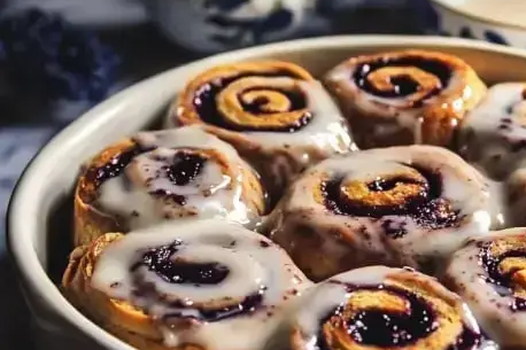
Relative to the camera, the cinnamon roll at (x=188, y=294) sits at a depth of 28 in.
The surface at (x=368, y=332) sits 27 in from the camera.
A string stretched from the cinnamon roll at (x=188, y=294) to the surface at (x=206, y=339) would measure 1 in.
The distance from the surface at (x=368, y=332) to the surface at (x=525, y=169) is 5 in.
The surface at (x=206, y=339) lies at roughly 27 in from the camera.
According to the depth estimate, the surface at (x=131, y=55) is 39 in from the camera.
